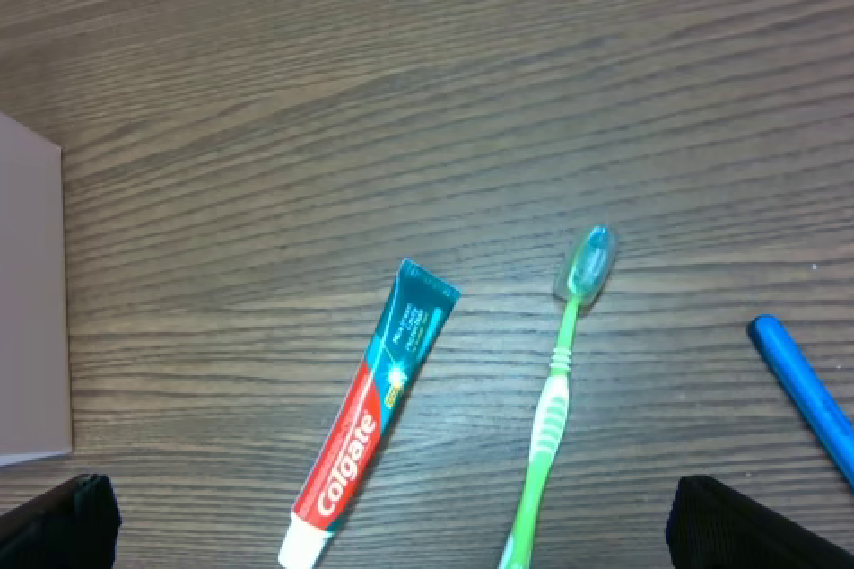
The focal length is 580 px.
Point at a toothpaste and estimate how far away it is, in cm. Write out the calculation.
Location: (422, 298)
Opposite edges: (286, 567), (432, 275)
Size in pixels = sqrt((432 - 286)^2 + (567 - 275)^2) = 326 px
Actual size: about 14.5 cm
Depth = focal length * actual size / size in pixels = 580 * 14.5 / 326 = 25.8 cm
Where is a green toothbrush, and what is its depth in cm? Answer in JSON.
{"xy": [582, 275], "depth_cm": 24.9}
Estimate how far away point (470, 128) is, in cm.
29.7
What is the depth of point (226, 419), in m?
0.292
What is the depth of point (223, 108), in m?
0.335
